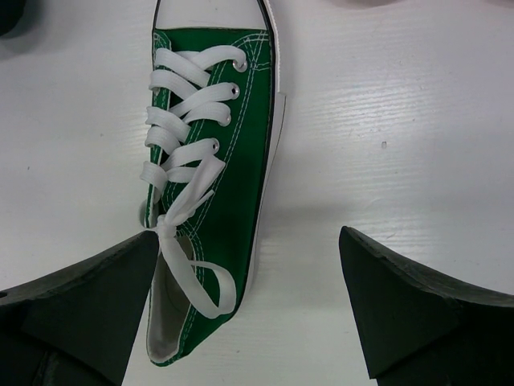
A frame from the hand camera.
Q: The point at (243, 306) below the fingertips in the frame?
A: Yes.
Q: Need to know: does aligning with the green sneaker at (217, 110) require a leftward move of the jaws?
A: Yes.
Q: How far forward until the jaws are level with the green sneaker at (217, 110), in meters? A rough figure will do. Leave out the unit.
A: 0.07
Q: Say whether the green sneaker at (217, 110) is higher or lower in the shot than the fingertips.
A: Higher.
